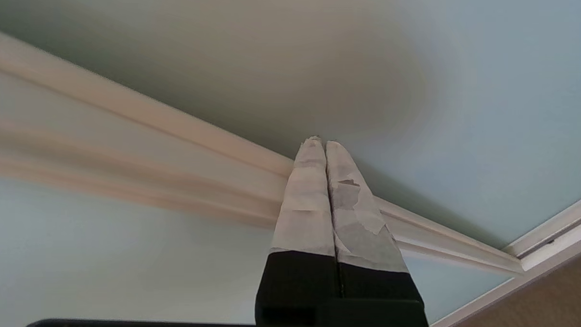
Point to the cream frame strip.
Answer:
(176,122)

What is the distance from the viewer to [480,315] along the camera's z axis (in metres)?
0.598

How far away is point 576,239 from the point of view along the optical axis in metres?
0.473

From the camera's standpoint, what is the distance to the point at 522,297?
0.570 meters

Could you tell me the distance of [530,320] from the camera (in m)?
0.555

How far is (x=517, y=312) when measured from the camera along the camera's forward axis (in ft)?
1.867

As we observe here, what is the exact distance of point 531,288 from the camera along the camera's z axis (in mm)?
564

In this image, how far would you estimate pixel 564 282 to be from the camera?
0.541 meters

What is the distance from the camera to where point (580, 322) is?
0.516 m
